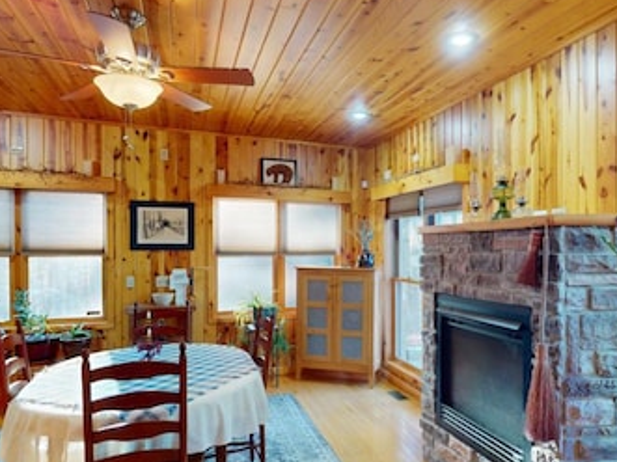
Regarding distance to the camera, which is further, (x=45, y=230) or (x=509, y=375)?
(x=45, y=230)

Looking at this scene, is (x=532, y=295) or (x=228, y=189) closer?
(x=532, y=295)

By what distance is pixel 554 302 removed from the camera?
80.3 inches

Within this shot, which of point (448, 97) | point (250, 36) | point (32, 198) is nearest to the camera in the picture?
point (250, 36)

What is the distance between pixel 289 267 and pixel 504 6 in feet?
12.5

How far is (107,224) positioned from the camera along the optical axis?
507 cm

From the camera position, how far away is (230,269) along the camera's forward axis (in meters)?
5.46

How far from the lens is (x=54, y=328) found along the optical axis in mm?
4735

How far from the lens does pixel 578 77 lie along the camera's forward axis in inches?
104

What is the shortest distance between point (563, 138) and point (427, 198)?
175 centimetres

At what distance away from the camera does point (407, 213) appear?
483cm

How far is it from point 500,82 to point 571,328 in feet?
6.72

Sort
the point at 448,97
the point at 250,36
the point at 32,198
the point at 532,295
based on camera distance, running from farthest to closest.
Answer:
the point at 32,198, the point at 448,97, the point at 250,36, the point at 532,295

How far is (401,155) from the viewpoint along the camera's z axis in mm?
4942

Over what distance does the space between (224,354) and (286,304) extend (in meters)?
2.47

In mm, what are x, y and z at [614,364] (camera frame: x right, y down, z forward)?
(1392, 605, 1968)

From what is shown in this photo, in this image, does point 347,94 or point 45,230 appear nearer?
point 347,94

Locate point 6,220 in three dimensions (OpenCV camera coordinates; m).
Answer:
(-2.74, -0.08, 4.87)

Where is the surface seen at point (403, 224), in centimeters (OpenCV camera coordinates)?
(108, -7, 515)

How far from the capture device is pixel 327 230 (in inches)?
224

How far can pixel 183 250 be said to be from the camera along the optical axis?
207 inches

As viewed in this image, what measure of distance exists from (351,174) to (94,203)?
272 cm

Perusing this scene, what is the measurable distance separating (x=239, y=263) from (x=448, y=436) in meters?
3.20
